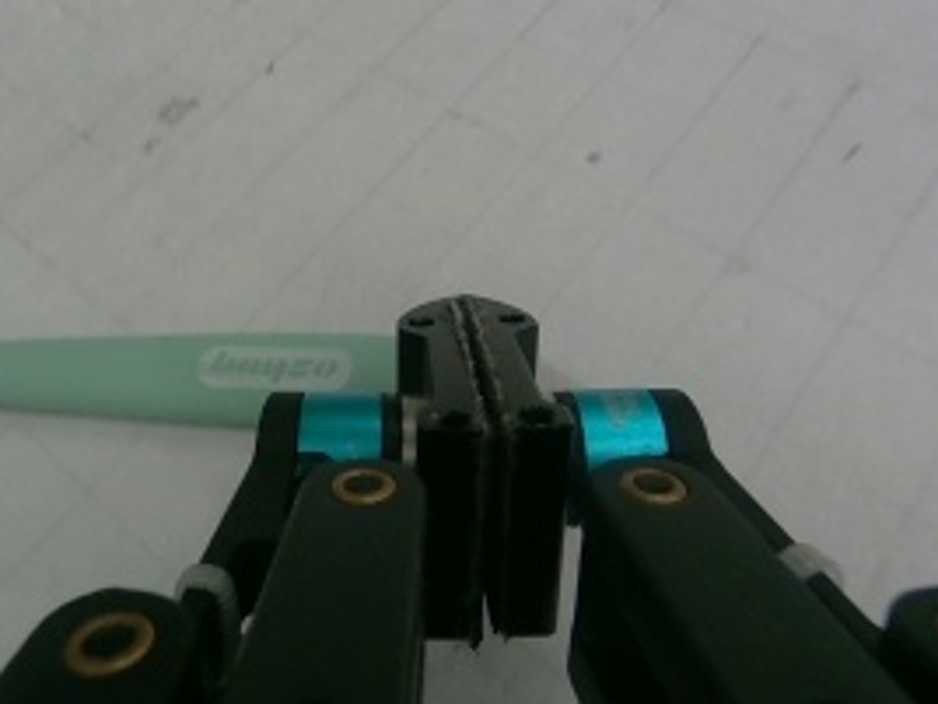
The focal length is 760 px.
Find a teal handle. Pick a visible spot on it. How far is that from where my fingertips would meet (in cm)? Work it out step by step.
Where the fingertips would meet: pixel (441, 379), depth ≈ 11.2 cm
Teal handle: pixel (194, 380), depth ≈ 12.0 cm
Forward = object depth - fingertip depth = 12.0 - 11.2 = 0.8 cm
Right of the fingertips ≈ -3.8 cm
Down from the fingertips ≈ 0.1 cm
Straight-line distance = √(forward² + right² + down²) = √(0.8² + (-3.8)² + 0.1²) = 3.9 cm
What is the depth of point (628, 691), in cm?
6.6
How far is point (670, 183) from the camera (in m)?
0.14
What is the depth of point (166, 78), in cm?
16.1
